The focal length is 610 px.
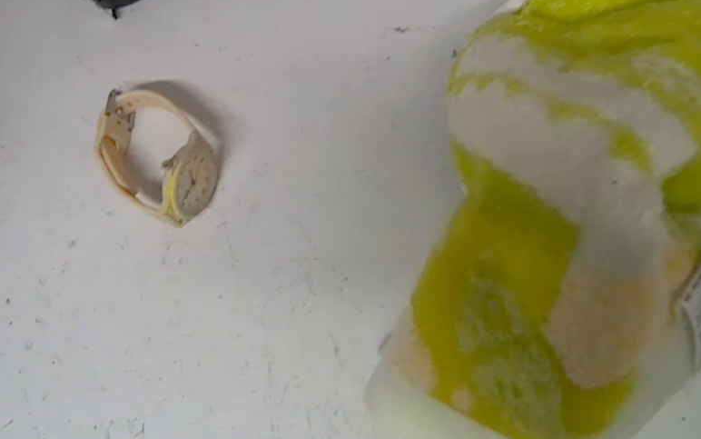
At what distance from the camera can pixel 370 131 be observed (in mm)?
285

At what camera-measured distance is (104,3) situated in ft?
1.025

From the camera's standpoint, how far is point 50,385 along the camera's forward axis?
28.3 cm

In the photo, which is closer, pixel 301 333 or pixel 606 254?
pixel 606 254

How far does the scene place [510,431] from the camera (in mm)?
179

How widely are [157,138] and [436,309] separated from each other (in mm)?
177

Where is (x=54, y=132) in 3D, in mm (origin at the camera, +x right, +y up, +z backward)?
(-158, 44, -314)

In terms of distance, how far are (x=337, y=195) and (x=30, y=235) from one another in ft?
0.522

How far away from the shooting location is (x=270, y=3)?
309 mm

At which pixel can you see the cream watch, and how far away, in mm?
[193, 175], 275 mm

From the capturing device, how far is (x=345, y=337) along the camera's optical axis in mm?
267

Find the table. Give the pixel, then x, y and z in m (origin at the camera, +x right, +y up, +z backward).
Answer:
(202, 403), at (-0.066, -0.075, -0.271)

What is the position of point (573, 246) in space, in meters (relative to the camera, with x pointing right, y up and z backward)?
(0.052, -0.006, -0.150)

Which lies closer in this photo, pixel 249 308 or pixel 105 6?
pixel 249 308

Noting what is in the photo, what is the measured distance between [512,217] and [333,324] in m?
0.121

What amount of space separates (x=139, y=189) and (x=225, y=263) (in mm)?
56

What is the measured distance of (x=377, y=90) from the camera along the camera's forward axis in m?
0.289

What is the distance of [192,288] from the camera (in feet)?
0.928

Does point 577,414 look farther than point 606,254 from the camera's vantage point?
Yes

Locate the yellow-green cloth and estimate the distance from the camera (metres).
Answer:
[579,212], 0.148 metres
